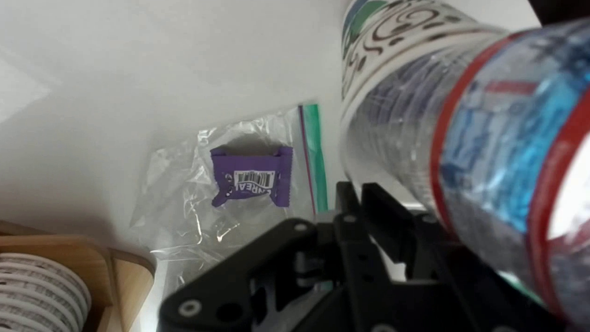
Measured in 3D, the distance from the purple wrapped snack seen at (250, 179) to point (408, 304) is 7 in.
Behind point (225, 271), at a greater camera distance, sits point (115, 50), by 5 in.
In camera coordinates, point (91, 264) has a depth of 10 in.
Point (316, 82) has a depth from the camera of 10 in.
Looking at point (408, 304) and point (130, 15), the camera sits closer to point (408, 304).
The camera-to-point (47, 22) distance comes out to 8 in.
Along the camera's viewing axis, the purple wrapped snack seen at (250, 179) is 10 in out.
